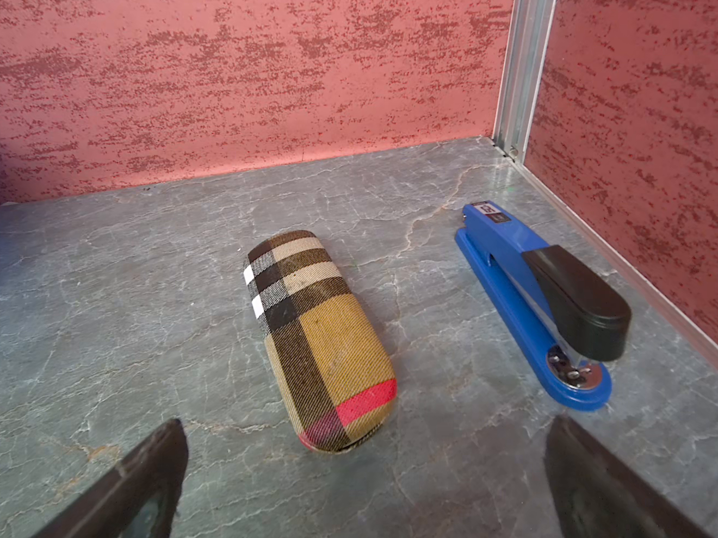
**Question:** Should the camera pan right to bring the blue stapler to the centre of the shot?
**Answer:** yes

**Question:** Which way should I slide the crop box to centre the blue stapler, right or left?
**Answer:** right

